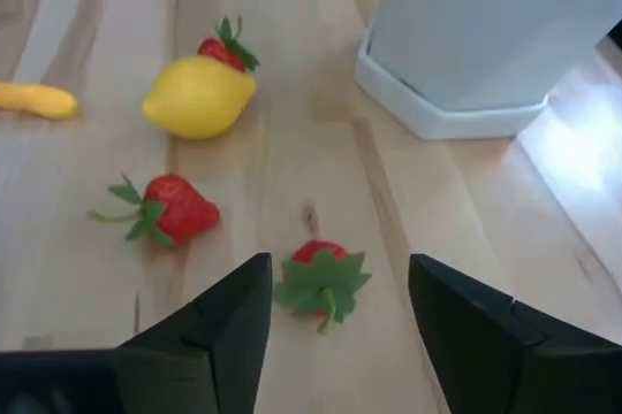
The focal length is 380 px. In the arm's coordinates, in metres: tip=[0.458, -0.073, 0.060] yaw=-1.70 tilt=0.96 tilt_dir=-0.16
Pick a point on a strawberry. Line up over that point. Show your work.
Strawberry: pixel (321, 276)
Going straight down, the gripper lands at: (332, 327)
Error right in the picture ≈ -0.006 m
Error up in the picture ≈ 0.015 m
Picture right, in the arm's axes = (cos(yaw), sin(yaw)) = (cos(-1.70), sin(-1.70)) = (-0.129, -0.992)
Picture up, in the arm's axes = (-sin(yaw), cos(yaw)) = (0.992, -0.129)
Move = error right × picture right + error up × picture up = -0.006 × (-0.129, -0.992) + 0.015 × (0.992, -0.129) = (0.016, 0.004) m
New position = tip + move = (0.458, -0.073) + (0.016, 0.004) = (0.474, -0.069) m
Distance to move = √(0.016² + 0.004²) = 0.016 m
Lined up to begin with (within 0.02 m)? 0.016 < 0.02, so yes
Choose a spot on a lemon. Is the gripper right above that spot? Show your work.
Lemon: pixel (198, 98)
Going straight down, the gripper lands at: (332, 327)
Error right in the picture ≈ -0.070 m
Error up in the picture ≈ 0.109 m
Picture right, in the arm's axes = (cos(yaw), sin(yaw)) = (cos(-1.70), sin(-1.70)) = (-0.129, -0.992)
Picture up, in the arm's axes = (-sin(yaw), cos(yaw)) = (0.992, -0.129)
Move = error right × picture right + error up × picture up = -0.070 × (-0.129, -0.992) + 0.109 × (0.992, -0.129) = (0.117, 0.055) m
New position = tip + move = (0.458, -0.073) + (0.117, 0.055) = (0.575, -0.018) m
Distance to move = √(0.117² + 0.055²) = 0.129 m
Lined up (within 0.02 m)? 0.129 ≥ 0.02, so no
